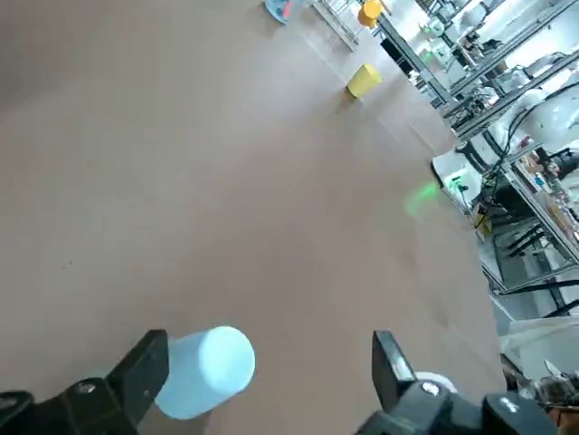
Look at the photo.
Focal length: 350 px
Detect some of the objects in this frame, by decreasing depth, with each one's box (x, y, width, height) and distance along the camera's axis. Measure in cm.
- yellow cup: [346, 63, 36, 35]; 103.7 cm
- white round object: [520, 94, 59, 50]; 97.5 cm
- white round object: [155, 326, 100, 94]; 28.9 cm

